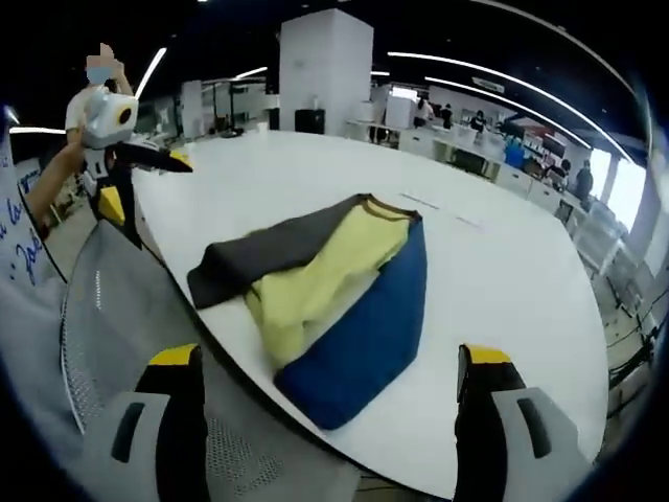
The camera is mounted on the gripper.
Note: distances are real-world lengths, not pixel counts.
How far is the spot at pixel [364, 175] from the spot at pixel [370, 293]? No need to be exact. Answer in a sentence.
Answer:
In the real scene, the spot at pixel [364, 175] and the spot at pixel [370, 293] are separated by 52 centimeters, point to point.
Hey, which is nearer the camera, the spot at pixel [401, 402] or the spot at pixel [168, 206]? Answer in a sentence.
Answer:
In the comparison between the spot at pixel [401, 402] and the spot at pixel [168, 206], the closer to the camera is the spot at pixel [401, 402].
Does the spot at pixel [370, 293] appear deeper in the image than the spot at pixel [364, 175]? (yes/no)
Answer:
No
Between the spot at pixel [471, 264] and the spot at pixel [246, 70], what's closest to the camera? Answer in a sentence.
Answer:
Comparing the spot at pixel [471, 264] and the spot at pixel [246, 70], the smaller distance from the camera belongs to the spot at pixel [471, 264].
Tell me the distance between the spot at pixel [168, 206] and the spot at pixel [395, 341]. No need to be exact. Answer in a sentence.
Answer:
The spot at pixel [395, 341] lies at a distance from the spot at pixel [168, 206] of about 67 centimeters.
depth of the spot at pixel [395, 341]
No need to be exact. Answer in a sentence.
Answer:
From where the picture was taken, the spot at pixel [395, 341] is about 24 centimeters away.
